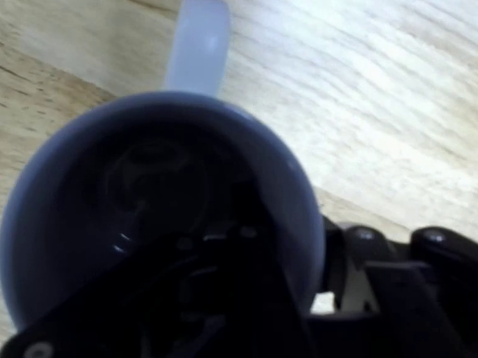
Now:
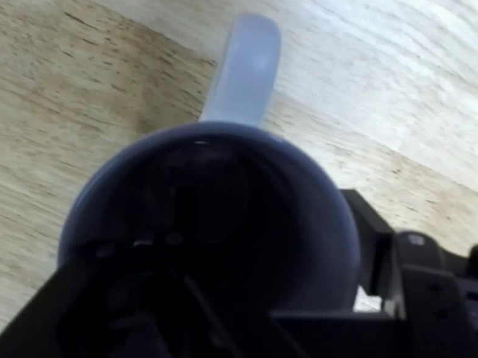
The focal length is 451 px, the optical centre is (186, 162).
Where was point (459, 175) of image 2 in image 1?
[377, 208]
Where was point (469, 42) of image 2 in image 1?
[383, 85]
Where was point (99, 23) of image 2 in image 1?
[31, 75]
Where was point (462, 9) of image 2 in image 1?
[375, 55]
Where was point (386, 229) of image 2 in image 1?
on the gripper
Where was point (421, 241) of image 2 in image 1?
on the gripper
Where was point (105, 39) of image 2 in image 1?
[38, 90]
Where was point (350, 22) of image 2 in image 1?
[271, 69]
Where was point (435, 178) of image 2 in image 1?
[355, 211]
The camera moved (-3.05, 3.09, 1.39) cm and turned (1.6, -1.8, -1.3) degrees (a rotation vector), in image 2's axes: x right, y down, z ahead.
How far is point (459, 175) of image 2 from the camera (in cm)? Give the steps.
Match in image 1: (377, 208)
Lens distortion: small
With the camera's turn undone = (377, 208) rotated by (-1.6, 1.8, 1.3) degrees = (393, 226)
Shift in x = 393 - 459 = -66 px
Pixels from centre = 393 - 186 = 207 px
Depth = (focal length * move right - pixels from centre * move ahead) / shift = (451 * (-3.05) - 207 * 1.39) / (-66) = (-1375.55 - 287.73) / (-66) = -1663.28 / (-66) = 25.2 cm
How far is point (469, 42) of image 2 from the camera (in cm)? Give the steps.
Match in image 1: (383, 85)
Lens distortion: small
With the camera's turn undone = (383, 85) rotated by (-1.6, 1.8, 1.3) degrees = (401, 102)
Shift in x = 401 - 469 = -68 px
Pixels from centre = 401 - 186 = 215 px
Depth = (focal length * move right - pixels from centre * move ahead) / shift = (451 * (-3.05) - 215 * 1.39) / (-68) = (-1375.55 - 298.85) / (-68) = -1674.4 / (-68) = 24.6 cm
